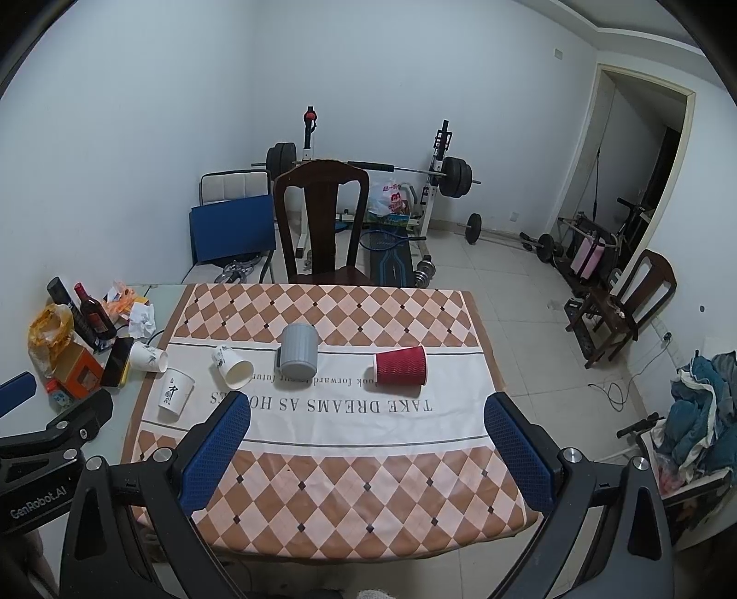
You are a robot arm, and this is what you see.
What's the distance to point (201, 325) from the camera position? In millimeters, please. ~699 mm.
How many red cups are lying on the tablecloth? There is one red cup on the tablecloth.
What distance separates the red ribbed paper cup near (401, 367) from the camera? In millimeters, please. ~599 mm.
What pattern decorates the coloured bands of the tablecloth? The coloured bands have a diamond checked pattern in brown and pale pink.
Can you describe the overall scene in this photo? A table with a patterned brown, pink and white cloth stands in a pale-walled room, with several cups on it and assorted items gathered at its left side. Dark gripper parts reach in from the bottom of the view. Behind the table are a wooden chair and weightlifting equipment, with a doorway and another chair to the right.
